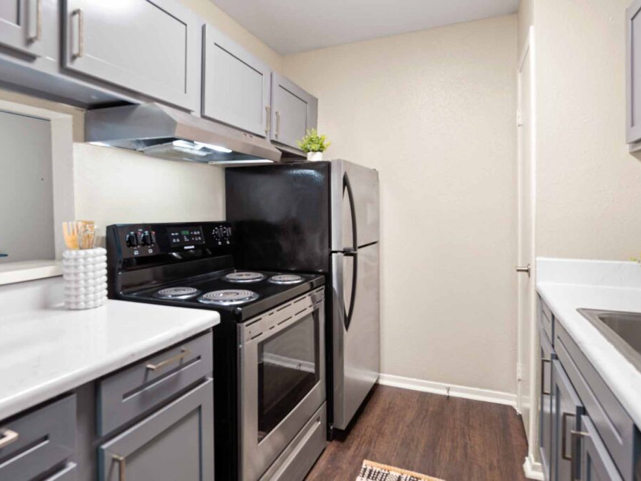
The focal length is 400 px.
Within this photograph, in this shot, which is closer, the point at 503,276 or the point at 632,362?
the point at 632,362

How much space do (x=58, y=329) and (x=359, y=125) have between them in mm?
2364

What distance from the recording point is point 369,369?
2711 millimetres

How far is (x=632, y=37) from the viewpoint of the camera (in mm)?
1666

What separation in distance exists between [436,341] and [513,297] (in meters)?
0.58

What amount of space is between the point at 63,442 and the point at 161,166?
148cm

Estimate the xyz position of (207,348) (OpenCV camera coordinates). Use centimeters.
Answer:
(-38, 36, 134)

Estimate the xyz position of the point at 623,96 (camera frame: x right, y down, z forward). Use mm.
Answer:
(1318, -624, 1749)

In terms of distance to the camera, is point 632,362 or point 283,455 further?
point 283,455

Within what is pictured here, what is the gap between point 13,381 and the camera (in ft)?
2.67

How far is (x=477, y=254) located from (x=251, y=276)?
1556 mm

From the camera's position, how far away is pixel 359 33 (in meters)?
2.82

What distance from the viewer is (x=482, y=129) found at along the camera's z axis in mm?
2675

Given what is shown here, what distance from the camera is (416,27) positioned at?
2754 mm

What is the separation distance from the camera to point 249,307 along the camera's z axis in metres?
1.47

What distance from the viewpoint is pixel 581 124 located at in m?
1.80

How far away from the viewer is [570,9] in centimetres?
179

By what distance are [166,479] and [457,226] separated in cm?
225

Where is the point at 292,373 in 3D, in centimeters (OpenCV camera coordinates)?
(-13, 60, 182)

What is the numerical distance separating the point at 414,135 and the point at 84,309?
228 centimetres

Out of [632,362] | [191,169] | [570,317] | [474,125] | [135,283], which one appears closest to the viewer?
[632,362]

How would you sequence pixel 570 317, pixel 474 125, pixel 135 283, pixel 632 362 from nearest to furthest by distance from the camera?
pixel 632 362
pixel 570 317
pixel 135 283
pixel 474 125

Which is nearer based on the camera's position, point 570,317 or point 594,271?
point 570,317
